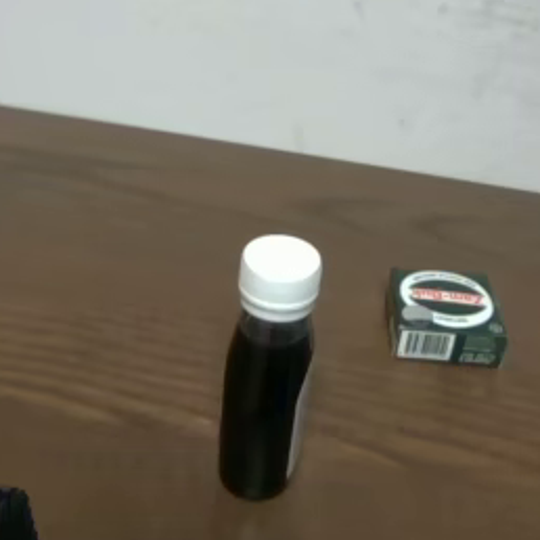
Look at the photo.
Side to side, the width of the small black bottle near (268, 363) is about 0.03 m.
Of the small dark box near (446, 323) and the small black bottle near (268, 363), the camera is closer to the small black bottle.
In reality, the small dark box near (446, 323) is 0.06 m wide.
